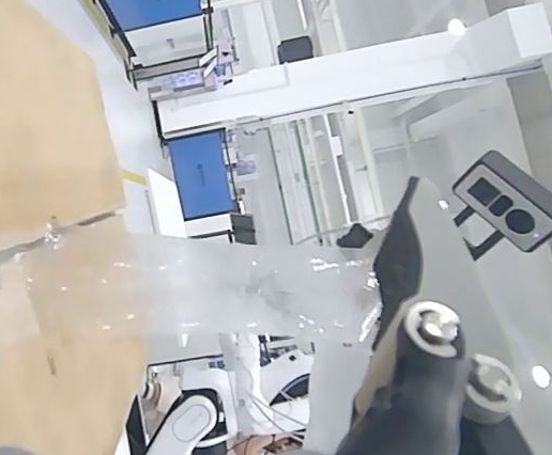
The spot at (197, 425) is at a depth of 1916 mm.
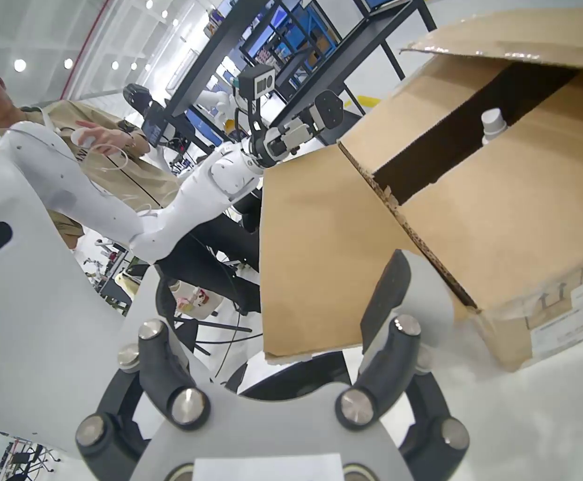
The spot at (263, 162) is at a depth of 427 mm.
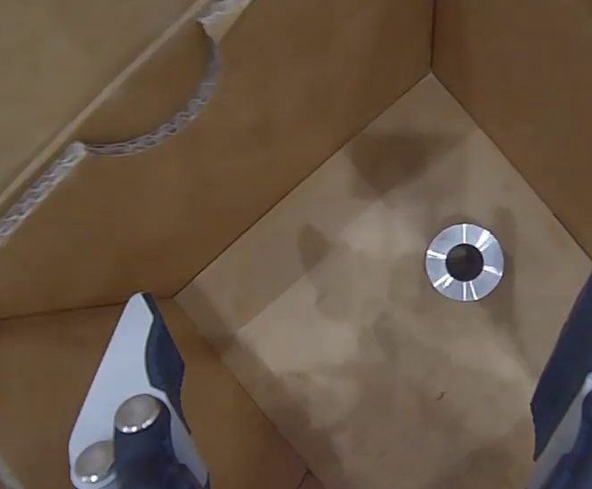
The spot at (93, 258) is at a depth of 199 mm.
